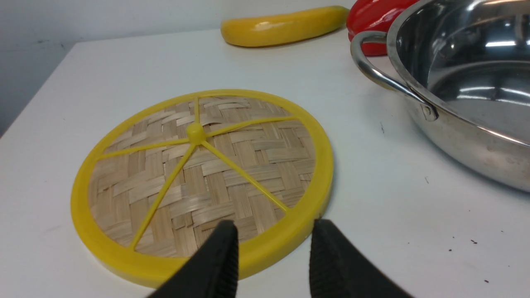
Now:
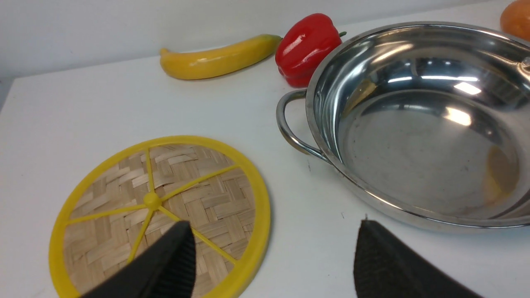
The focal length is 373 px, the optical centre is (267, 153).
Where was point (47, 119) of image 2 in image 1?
[99, 74]
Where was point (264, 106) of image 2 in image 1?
[330, 72]
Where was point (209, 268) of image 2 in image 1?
[255, 213]
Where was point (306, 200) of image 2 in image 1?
[378, 161]
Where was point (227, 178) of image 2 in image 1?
[283, 126]
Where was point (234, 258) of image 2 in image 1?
[286, 205]
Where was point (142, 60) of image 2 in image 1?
[202, 32]
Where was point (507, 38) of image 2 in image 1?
out of view
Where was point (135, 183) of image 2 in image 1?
[179, 122]
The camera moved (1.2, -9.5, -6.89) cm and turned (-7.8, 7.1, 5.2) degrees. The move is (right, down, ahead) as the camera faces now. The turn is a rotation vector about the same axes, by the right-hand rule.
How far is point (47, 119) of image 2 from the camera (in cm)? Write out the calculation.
Same point in image 1: (99, 74)
Lens distortion: small
Without the rotation = (99, 74) rotated by (7.8, -7.1, -5.2) degrees = (22, 31)
Shift in y = 31 − 119 = -88 px
Pixels from centre = 31 − 153 = -122 px
Depth = (focal length × move down − pixels from centre × move ahead) ÷ shift = (373 × (-9.5) − (-122) × (-6.89)) ÷ (-88) = (-3543.5 − 840.58) ÷ (-88) = -4384.08 ÷ (-88) = 49.8 cm
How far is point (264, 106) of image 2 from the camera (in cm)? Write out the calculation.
Same point in image 1: (330, 72)
Lens distortion: small
Without the rotation = (330, 72) rotated by (7.8, -7.1, -5.2) degrees = (275, 15)
Shift in y = 15 − 106 = -91 px
Pixels from centre = 15 − 153 = -138 px
Depth = (focal length × move down − pixels from centre × move ahead) ÷ shift = (373 × (-9.5) − (-138) × (-6.89)) ÷ (-91) = (-3543.5 − 950.82) ÷ (-91) = -4494.32 ÷ (-91) = 49.4 cm
